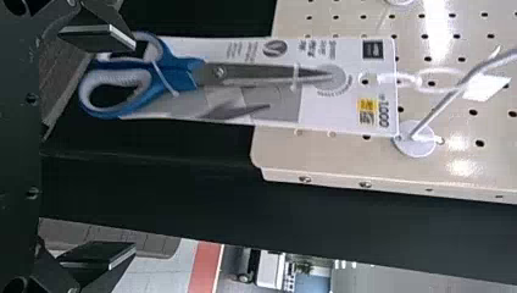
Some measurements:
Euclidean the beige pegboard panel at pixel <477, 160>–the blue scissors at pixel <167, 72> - 9 in
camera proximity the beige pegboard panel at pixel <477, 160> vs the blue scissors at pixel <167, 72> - the blue scissors
